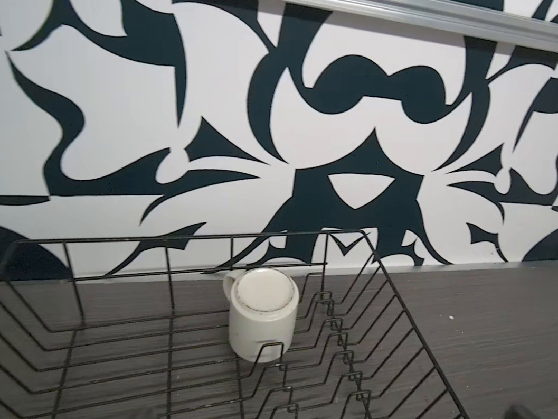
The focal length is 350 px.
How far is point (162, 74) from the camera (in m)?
0.435
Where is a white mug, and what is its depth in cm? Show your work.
Pixel: (263, 294)
Edge pixels: (258, 268), (269, 361)
Apparent size = √((269 - 258)² + (361 - 268)²) = 94 px
True size ≈ 11.3 cm
Depth = focal length × true size / apparent size = 350 × 11.3 / 94 = 42.1 cm
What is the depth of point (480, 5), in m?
0.480
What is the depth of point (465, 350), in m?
0.578
